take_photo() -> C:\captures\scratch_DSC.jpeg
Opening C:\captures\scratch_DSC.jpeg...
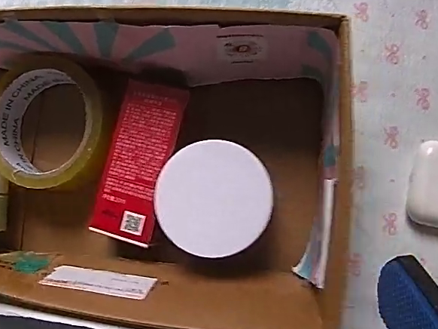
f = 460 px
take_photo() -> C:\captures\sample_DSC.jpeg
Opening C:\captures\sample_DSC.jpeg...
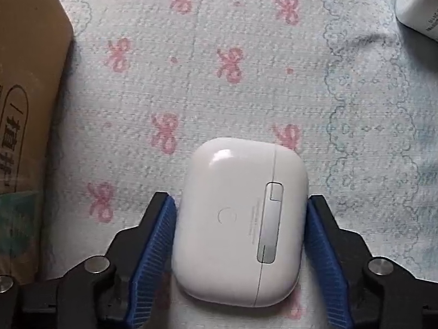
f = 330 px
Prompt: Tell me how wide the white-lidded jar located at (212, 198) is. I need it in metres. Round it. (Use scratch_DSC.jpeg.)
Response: 0.06

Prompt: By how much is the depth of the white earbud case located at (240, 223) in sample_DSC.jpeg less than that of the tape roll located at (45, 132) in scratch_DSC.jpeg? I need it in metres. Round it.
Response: 0.19

